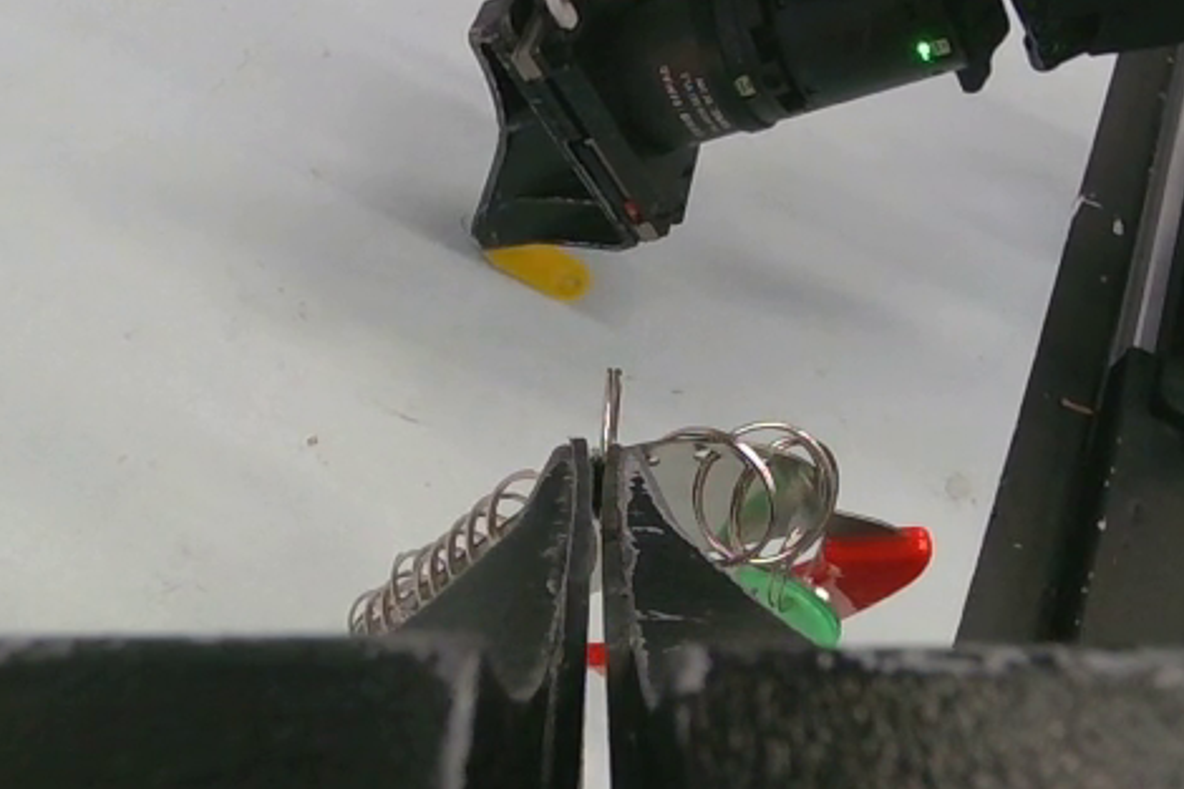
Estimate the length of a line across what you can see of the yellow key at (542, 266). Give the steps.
Real size ≈ 4.0 cm
Opposite edges: (505, 248), (586, 289)
Size in pixels = √((586 - 505)² + (289 - 248)²) = 91 px
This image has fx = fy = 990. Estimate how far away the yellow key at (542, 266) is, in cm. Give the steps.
Distance from the camera = focal length · real size / size in pixels = 990 · 4.0 / 91 = 43.5 cm
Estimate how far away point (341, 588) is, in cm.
34.0
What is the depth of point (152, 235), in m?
0.41
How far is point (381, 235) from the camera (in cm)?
42.7
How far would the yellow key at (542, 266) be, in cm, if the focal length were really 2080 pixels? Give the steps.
Distance from the camera = focal length · real size / size in pixels = 2080 · 4.0 / 91 = 91.4 cm
